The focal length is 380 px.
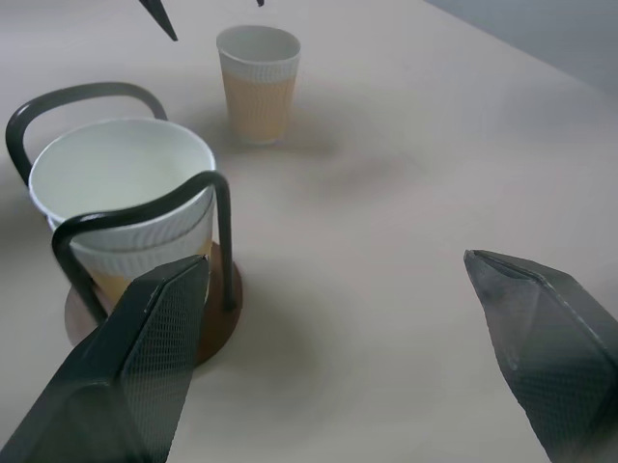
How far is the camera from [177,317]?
0.256 feet

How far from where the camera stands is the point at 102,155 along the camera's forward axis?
170 mm

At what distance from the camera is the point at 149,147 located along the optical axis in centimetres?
17.7

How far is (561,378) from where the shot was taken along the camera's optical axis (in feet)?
0.22

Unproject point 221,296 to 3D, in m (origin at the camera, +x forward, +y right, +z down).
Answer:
(0.242, -0.052, 0.041)

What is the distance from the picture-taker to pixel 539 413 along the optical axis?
0.07 meters

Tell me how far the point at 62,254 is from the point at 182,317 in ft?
0.29

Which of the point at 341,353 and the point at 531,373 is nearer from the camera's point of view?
the point at 531,373

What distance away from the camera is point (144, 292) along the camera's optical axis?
72 mm

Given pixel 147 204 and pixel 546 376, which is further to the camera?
pixel 147 204

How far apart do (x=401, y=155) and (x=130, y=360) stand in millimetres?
380

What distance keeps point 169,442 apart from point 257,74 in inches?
11.68

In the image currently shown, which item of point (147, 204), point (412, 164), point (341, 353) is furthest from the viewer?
point (412, 164)

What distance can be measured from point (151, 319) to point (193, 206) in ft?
0.30

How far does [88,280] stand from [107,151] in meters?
0.06

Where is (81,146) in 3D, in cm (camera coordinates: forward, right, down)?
(16.5, -9.7, -3.8)

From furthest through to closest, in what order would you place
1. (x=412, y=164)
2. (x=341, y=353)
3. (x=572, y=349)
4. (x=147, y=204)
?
(x=412, y=164) > (x=341, y=353) > (x=147, y=204) > (x=572, y=349)

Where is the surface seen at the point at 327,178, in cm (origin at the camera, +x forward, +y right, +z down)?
(36.1, 2.2, -5.0)

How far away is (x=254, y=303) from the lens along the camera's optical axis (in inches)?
10.19

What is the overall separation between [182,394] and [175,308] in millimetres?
19

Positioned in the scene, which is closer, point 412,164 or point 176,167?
point 176,167

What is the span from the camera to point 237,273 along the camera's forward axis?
0.27 metres

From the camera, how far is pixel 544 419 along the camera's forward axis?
0.07m
